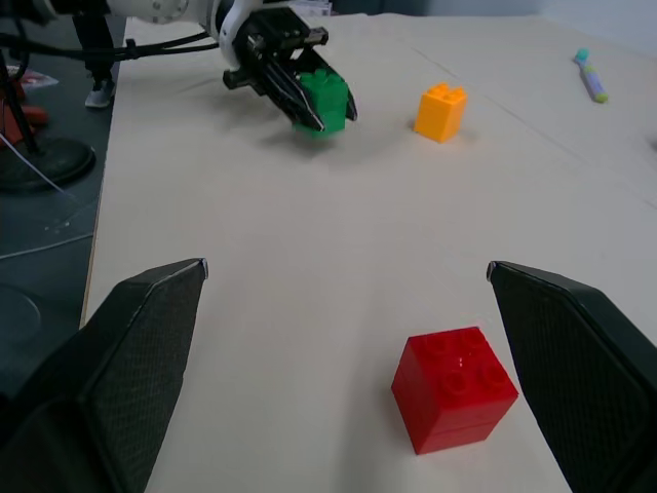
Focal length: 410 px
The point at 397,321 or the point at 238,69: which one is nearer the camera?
The point at 397,321.
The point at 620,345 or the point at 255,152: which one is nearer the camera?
The point at 620,345.
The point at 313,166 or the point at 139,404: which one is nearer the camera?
The point at 139,404.
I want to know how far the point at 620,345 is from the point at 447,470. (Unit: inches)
Around 4.7 inches.
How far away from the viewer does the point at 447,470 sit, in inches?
Around 6.2 inches.
